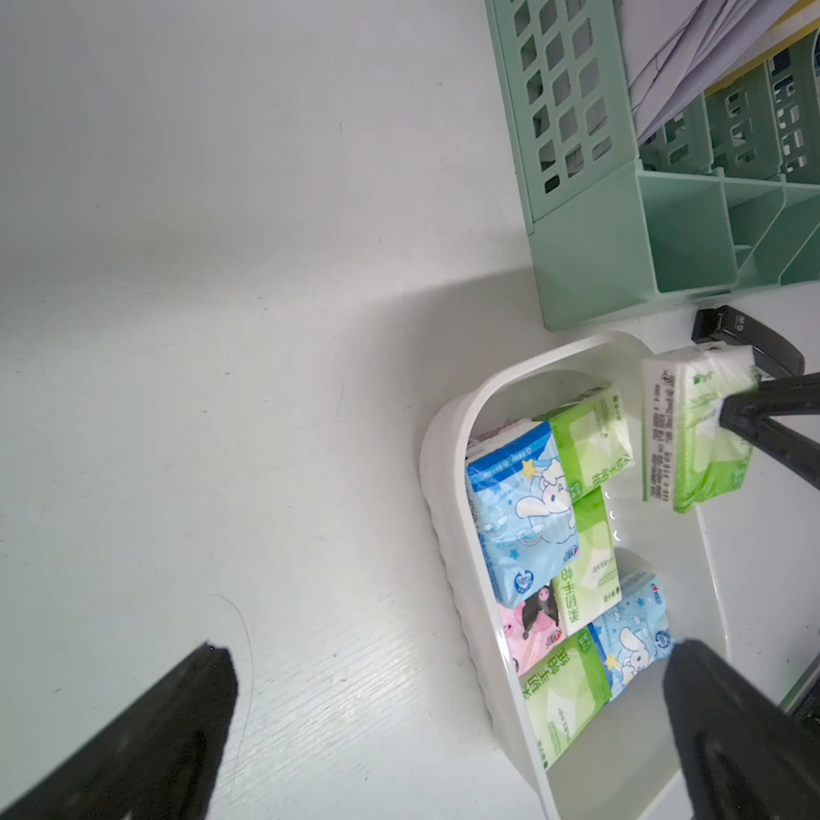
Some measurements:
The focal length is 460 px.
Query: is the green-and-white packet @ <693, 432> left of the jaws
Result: no
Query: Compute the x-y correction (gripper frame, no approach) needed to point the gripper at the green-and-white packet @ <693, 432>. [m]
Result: right by 0.113, down by 0.021
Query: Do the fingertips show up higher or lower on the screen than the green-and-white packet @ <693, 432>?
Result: lower
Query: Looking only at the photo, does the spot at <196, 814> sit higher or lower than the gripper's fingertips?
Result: lower
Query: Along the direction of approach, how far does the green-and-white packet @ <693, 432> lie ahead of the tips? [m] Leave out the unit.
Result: 0.125
